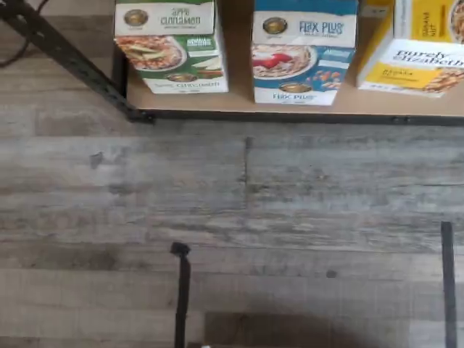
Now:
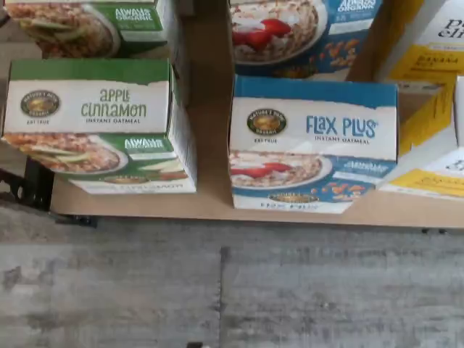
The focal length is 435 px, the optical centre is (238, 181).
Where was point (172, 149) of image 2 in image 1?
[215, 48]
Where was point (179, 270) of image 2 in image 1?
[215, 154]
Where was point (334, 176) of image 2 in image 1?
[319, 64]
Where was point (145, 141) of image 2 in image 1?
[200, 40]
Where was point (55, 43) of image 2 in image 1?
out of view
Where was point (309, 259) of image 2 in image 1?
[310, 145]
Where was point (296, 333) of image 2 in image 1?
[299, 196]
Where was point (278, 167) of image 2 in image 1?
[282, 57]
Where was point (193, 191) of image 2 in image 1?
[226, 90]
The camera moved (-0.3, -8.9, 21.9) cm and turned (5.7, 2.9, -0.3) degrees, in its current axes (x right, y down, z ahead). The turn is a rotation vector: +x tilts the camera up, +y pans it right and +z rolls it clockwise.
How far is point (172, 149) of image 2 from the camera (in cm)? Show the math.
In image 1: (215, 48)
Lens distortion: small
With the camera's turn undone = (215, 48) rotated by (-5.7, -2.9, 0.3) degrees = (194, 93)
Disparity in y = 93 - 149 = -56 px
Pixels from centre = 93 - 181 = -88 px
Depth = (focal length · move down - pixels from centre · move ahead) / disparity = (435 · (-8.9) - (-88) · 21.9) / (-56) = (-3871.5 - (-1927.2)) / (-56) = -1944.3 / (-56) = 34.7 cm
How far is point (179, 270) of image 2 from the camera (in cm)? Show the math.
In image 1: (215, 154)
Lens distortion: small
With the camera's turn undone = (215, 154) rotated by (-5.7, -2.9, 0.3) degrees = (193, 197)
Disparity in y = 197 - 270 = -73 px
Pixels from centre = 197 - 181 = 16 px
Depth = (focal length · move down - pixels from centre · move ahead) / disparity = (435 · (-8.9) - 16 · 21.9) / (-73) = (-3871.5 - 350.4) / (-73) = -4221.9 / (-73) = 57.8 cm
